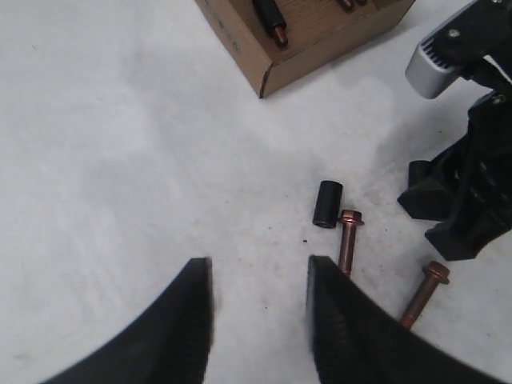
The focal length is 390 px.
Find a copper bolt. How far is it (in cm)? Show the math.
Pixel: (436, 272)
Edge pixels: (403, 314), (443, 266)
Size in pixels = √((443 - 403)² + (314 - 266)²) = 62 px
Physical size ≈ 4.6 cm
Distance from the camera = focal length × physical size / size in pixels = 390 × 4.6 / 62 = 28.9 cm
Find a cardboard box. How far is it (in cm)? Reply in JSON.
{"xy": [354, 28], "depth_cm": 30.8}
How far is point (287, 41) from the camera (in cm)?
33.4
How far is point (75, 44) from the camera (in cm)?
31.7
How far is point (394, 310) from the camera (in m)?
0.294
